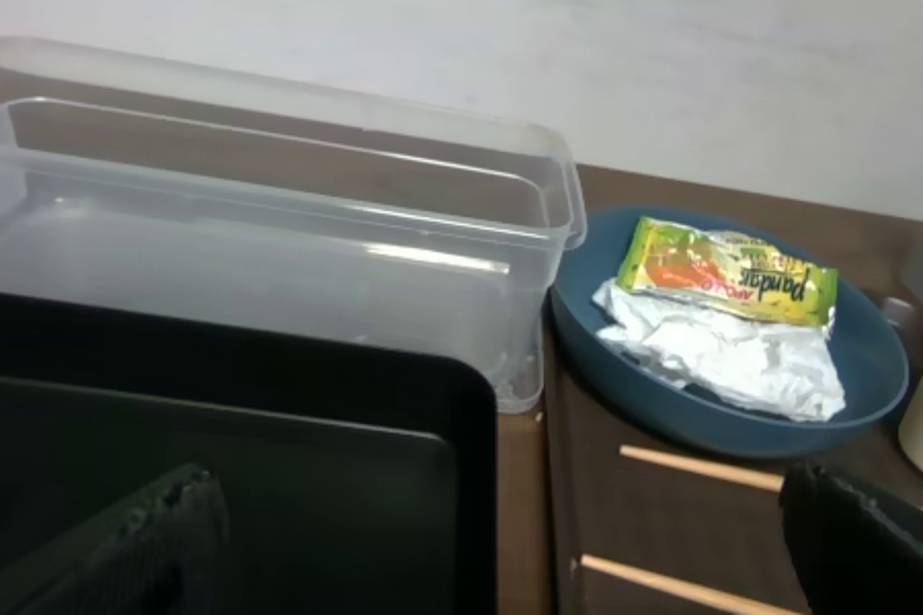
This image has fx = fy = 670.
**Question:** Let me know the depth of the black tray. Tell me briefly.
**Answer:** Roughly 0.289 m from the viewpoint.

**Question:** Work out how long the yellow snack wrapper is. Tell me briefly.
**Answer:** Best guess, 0.132 m.

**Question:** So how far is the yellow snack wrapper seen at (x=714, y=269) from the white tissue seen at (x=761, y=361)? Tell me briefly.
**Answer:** The distance is about 0.084 m.

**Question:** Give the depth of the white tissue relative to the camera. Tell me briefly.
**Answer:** Maybe 0.373 m.

